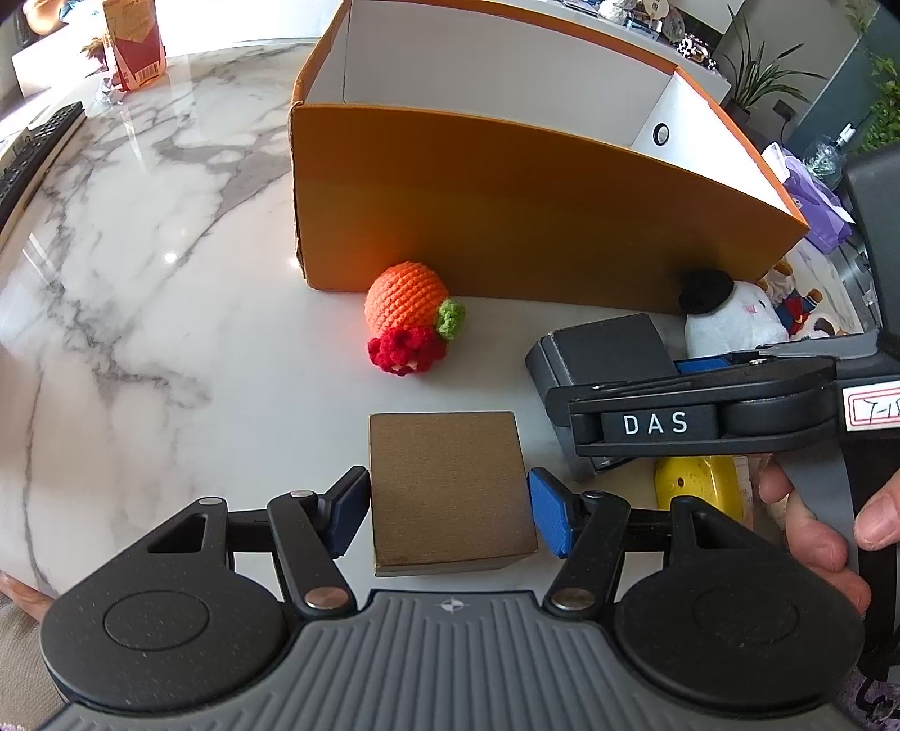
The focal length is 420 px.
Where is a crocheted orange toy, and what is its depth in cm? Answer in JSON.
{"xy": [414, 315], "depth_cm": 18.8}
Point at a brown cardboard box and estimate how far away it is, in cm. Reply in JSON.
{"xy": [451, 506], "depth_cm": 13.6}
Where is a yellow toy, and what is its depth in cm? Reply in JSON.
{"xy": [710, 478], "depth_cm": 17.0}
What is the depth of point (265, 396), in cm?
19.4
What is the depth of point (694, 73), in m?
1.20
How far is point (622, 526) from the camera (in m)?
0.08
